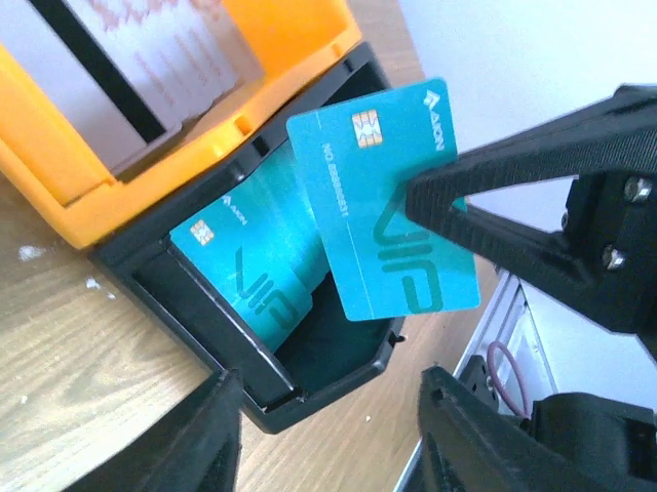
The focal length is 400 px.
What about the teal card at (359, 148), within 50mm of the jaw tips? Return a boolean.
false
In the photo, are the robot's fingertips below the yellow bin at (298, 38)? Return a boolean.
true
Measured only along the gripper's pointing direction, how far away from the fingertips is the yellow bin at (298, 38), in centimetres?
19.5cm
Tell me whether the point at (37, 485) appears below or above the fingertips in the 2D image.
below
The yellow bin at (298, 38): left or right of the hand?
left
